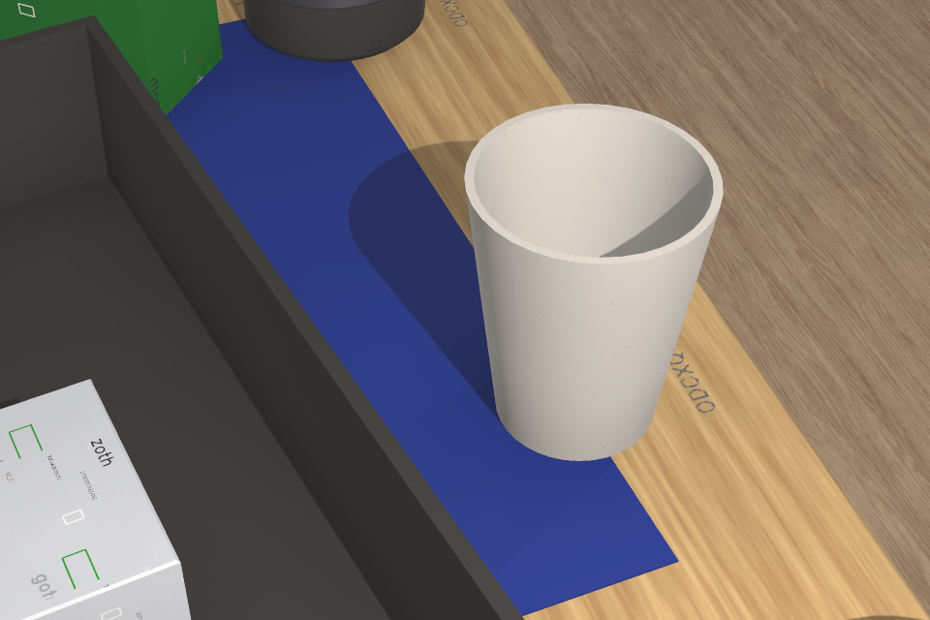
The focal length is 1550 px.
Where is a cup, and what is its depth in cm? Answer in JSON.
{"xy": [578, 311], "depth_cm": 47.3}
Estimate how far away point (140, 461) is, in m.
0.53
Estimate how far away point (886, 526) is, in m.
1.45
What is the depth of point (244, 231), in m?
0.51
